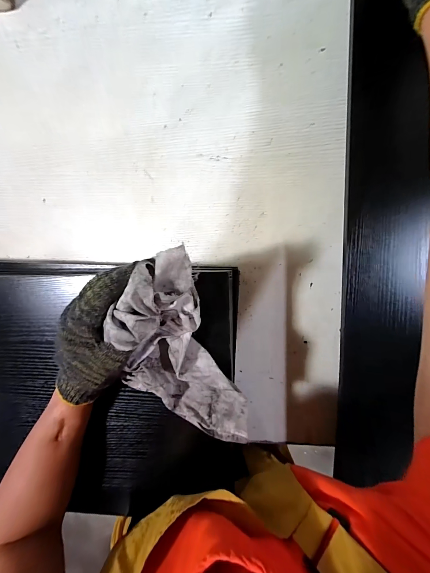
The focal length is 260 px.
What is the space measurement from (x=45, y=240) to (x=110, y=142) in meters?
0.212

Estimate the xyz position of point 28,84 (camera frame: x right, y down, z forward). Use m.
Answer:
(-0.322, -0.349, 0.443)

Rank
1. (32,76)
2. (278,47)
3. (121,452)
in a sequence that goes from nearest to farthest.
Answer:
(121,452) → (278,47) → (32,76)

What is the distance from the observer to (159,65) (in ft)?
1.350

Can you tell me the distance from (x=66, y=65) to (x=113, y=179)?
8.00 inches

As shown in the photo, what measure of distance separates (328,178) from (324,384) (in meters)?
0.346

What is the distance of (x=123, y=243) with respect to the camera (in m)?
0.448

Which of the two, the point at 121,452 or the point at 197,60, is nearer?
the point at 121,452

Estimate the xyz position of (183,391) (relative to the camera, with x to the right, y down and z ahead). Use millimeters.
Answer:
(-37, 122, 299)

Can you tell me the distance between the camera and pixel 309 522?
0.199m

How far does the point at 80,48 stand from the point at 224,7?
0.242 meters

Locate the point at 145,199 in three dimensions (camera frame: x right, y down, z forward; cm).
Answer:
(-11.8, -14.8, 43.6)

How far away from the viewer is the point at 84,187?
0.449 metres

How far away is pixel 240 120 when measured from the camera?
1.337ft

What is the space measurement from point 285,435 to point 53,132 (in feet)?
2.187

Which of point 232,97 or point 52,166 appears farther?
point 52,166

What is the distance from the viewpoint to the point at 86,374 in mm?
233

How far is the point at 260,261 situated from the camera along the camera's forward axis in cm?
43.1

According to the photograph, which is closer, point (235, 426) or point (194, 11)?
point (235, 426)

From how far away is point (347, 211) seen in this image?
0.342m

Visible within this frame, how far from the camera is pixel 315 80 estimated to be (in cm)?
38.7

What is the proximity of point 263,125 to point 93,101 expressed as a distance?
28.9cm

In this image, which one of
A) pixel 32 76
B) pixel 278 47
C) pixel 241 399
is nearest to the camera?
pixel 241 399
